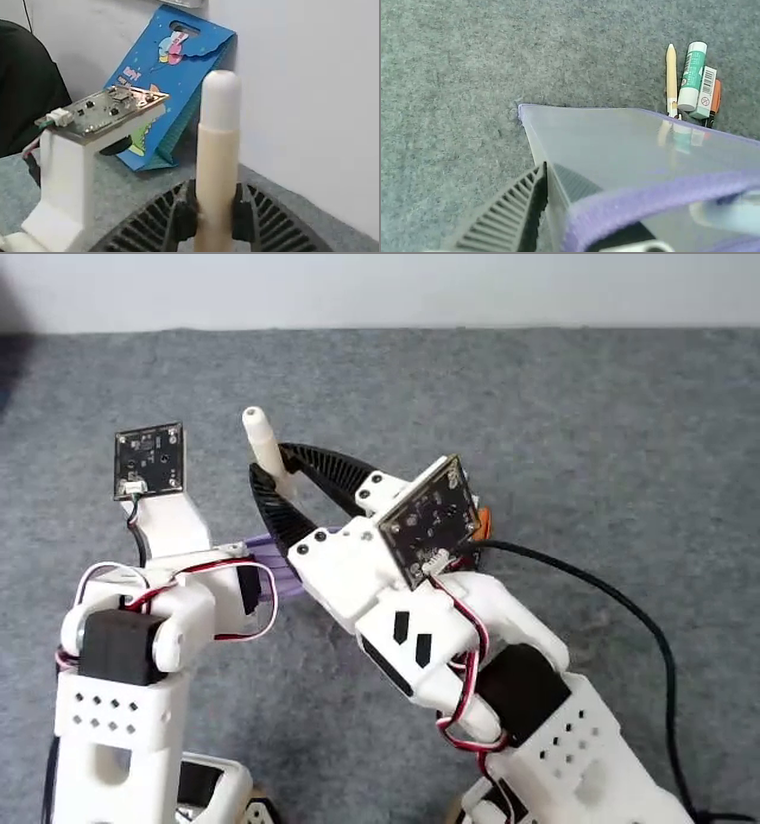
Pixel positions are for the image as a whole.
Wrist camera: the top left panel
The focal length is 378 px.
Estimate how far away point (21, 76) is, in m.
0.740
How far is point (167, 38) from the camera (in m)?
0.629
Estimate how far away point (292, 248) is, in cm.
9.4
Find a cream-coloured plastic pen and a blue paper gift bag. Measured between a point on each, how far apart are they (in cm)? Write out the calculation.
Cream-coloured plastic pen: at (217, 158), depth ≈ 11.7 cm
Blue paper gift bag: at (170, 83), depth ≈ 59.7 cm
Difference in the image plane ≈ 12.3 cm
Depth difference = 59.7 - 11.7 = 48.0 cm
Total distance = √(difference in the image plane² + depth difference²) = √(12.3² + 48.0²) = 49.6 cm
